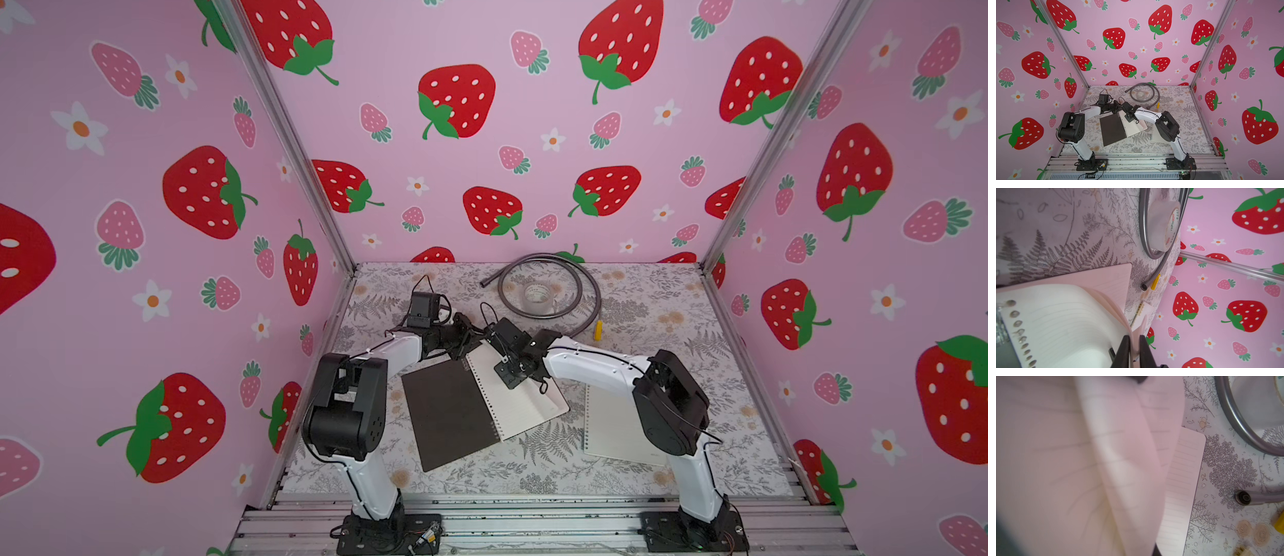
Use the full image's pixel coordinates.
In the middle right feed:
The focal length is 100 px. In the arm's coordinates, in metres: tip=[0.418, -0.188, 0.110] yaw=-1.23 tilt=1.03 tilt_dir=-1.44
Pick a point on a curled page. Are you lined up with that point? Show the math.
Curled page: pixel (1066, 320)
Spot straight below the gripper: (1125, 331)
Offset right in the picture: about -0.022 m
Offset up in the picture: about -0.015 m, after correcting for the viewing angle (in raw pixels, the point is above the landing spot)
Picture right, in the arm's axes = (cos(yaw), sin(yaw)) = (cos(-1.23), sin(-1.23)) = (0.334, -0.942)
Picture up, in the arm's axes = (-sin(yaw), cos(yaw)) = (0.942, 0.334)
Move = offset right * picture right + offset up * picture up = -0.022 * (0.334, -0.942) + (-0.015) * (0.942, 0.334) = (-0.021, 0.016) m
New position = tip + move = (0.418, -0.188) + (-0.021, 0.016) = (0.397, -0.172) m
Length of the move = sqrt((-0.021)^2 + 0.016^2) = 0.026 m
Lined up (within 0.02 m)? 0.026 >= 0.02, so no
